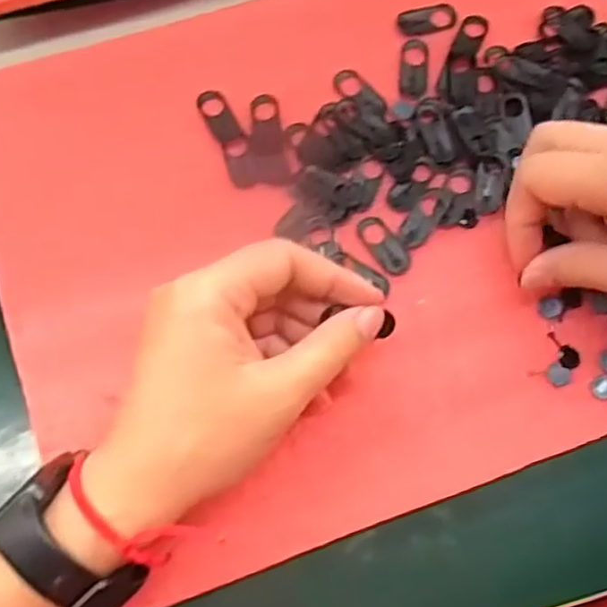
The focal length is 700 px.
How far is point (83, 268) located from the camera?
33.2cm

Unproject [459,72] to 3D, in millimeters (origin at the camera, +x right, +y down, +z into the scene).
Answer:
(80, -118, 351)

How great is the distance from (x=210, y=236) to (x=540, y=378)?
0.17 metres

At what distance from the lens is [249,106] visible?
1.140ft

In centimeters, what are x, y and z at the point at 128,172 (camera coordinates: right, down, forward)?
(-8.3, -6.3, 34.2)

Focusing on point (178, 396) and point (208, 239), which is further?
point (208, 239)

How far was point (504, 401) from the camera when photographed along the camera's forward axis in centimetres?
30.4

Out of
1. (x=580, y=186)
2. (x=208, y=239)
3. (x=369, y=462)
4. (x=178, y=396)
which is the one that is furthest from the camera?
(x=208, y=239)

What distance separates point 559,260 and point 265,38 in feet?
0.61

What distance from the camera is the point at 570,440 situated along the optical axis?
297mm

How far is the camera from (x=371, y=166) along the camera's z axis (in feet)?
1.11

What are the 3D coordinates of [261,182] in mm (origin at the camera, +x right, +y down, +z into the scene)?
(-19, -58, 337)

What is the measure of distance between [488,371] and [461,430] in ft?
0.10

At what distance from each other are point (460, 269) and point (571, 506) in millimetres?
137

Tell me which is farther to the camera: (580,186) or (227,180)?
(227,180)

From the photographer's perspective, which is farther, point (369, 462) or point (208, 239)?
point (208, 239)

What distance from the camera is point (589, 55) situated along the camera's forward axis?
347mm

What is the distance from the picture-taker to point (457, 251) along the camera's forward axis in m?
0.33

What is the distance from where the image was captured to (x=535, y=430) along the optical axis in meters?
0.30

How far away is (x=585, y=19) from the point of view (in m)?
0.36

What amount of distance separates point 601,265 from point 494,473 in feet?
0.32

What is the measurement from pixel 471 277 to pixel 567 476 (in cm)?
12.0

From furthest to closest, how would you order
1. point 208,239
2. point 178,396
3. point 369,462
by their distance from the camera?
point 208,239 → point 369,462 → point 178,396
